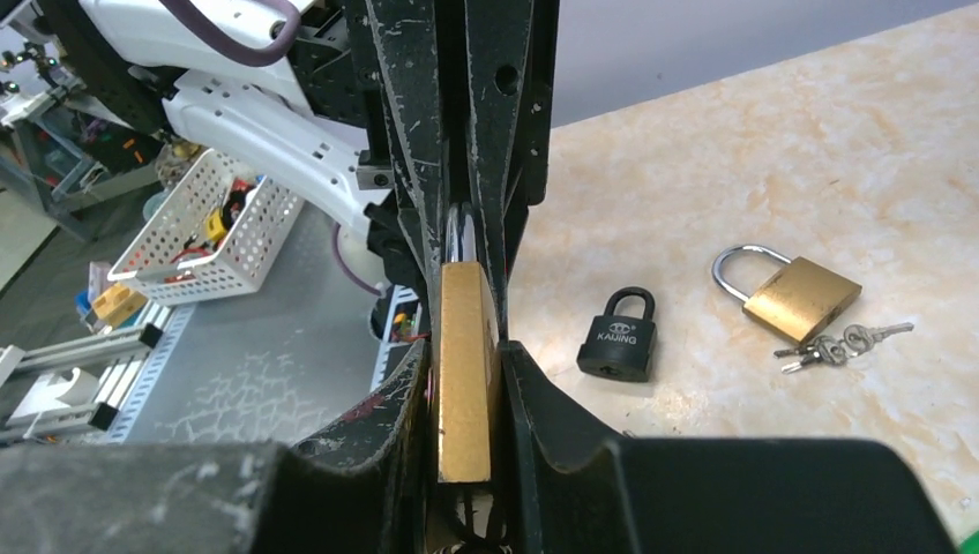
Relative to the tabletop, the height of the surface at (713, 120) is 0.0 centimetres.
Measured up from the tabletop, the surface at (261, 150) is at 21.8 centimetres.
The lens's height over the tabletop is 37.4 centimetres.
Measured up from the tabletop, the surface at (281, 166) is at 20.2 centimetres.
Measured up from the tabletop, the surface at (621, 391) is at 0.0 centimetres.
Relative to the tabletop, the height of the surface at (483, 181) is 28.7 centimetres.
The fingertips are 25.8 centimetres off the tabletop.
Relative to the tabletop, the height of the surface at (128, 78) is 30.3 centimetres.
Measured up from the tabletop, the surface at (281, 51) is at 29.6 centimetres.
